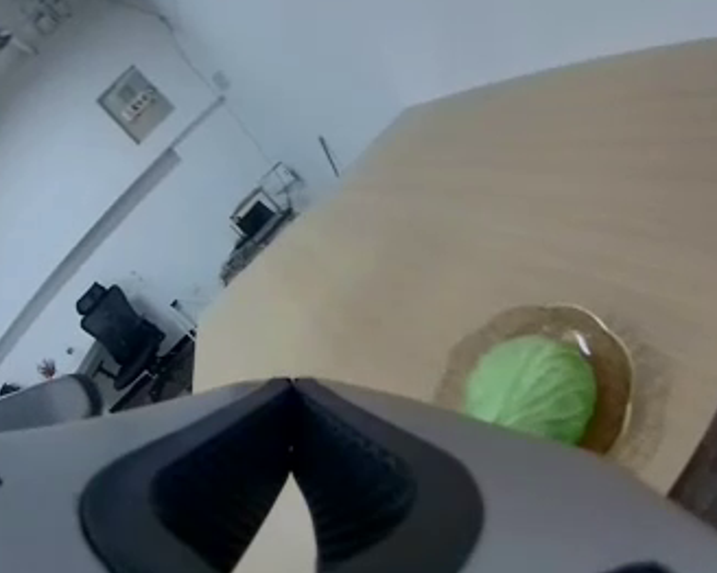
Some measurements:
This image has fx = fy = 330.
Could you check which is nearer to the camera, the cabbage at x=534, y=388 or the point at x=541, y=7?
The cabbage at x=534, y=388.
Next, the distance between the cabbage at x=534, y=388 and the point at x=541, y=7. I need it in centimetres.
67.4 centimetres.
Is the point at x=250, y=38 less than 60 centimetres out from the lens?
No.
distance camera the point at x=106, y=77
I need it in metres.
1.944 metres.
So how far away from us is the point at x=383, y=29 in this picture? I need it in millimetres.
785 millimetres.
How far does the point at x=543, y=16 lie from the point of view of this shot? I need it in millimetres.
482 millimetres.
